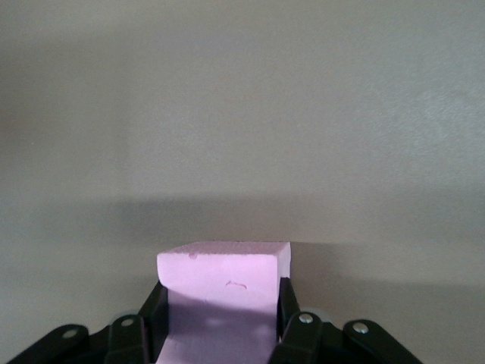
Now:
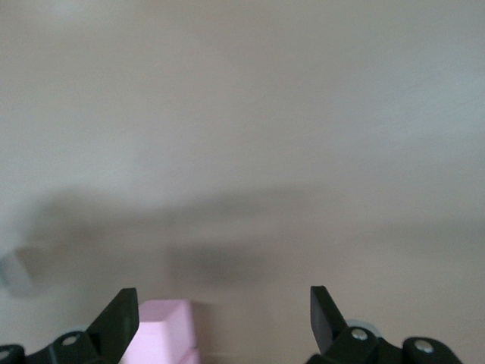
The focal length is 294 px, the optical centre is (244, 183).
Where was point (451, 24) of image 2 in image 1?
out of view
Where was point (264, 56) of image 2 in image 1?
out of view
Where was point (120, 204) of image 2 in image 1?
[176, 44]
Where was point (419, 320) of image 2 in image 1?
out of view
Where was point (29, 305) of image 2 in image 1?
out of view
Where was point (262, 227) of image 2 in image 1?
out of view
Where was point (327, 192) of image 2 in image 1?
out of view
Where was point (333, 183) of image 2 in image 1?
out of view
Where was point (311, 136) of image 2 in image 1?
out of view
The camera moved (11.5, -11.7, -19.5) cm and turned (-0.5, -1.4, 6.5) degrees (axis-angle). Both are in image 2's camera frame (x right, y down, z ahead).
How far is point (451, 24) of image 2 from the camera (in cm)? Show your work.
Same point in image 1: out of view, so can't triangulate
Depth by eye ≈ 27.8 cm
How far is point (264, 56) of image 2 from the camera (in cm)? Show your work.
Same point in image 1: out of view, so can't triangulate
Depth by eye ≈ 32.5 cm
